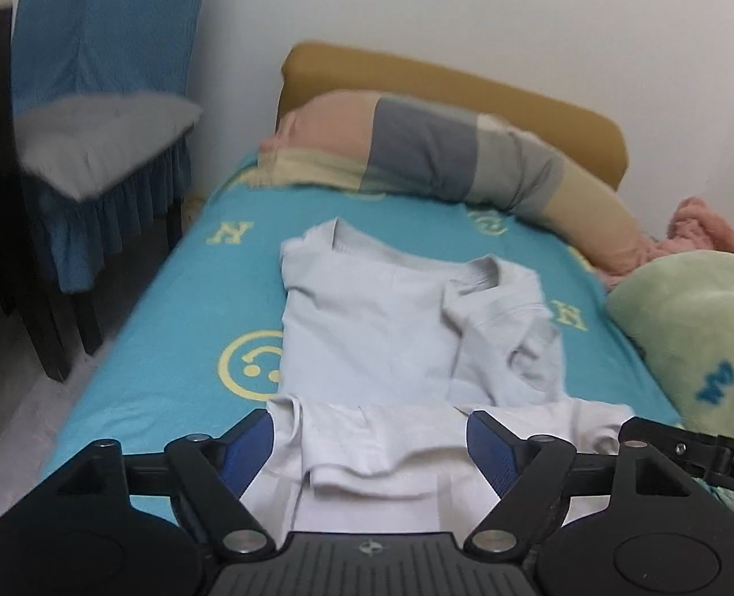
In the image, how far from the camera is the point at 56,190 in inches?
19.97

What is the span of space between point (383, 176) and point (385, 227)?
10.3 cm

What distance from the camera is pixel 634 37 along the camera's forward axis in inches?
30.03

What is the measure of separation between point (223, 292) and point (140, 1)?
78.8 cm

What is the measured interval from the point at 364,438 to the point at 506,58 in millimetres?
972

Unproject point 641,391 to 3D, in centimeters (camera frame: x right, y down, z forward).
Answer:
(29.6, 9.8, 38.1)

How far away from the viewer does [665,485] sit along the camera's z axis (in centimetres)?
6.9

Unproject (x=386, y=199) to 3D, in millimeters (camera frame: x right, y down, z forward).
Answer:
(28, -139, 587)

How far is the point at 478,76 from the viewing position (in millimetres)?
849

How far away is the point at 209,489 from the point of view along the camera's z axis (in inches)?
2.86

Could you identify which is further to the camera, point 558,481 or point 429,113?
point 429,113

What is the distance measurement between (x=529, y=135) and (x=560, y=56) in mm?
394

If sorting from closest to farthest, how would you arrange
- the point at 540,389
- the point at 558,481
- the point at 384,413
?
the point at 558,481 < the point at 384,413 < the point at 540,389

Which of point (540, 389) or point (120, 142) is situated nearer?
point (540, 389)

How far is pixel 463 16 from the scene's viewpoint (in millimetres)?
814

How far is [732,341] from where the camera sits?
313 mm

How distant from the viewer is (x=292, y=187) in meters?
0.555

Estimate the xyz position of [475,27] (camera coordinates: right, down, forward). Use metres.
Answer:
(0.252, -0.640, 0.825)

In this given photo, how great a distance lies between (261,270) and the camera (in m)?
0.402

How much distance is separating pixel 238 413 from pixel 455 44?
3.083 ft

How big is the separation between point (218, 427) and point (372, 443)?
0.110 metres

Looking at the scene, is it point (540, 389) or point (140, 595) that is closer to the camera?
point (140, 595)

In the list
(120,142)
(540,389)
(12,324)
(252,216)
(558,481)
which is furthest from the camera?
(12,324)
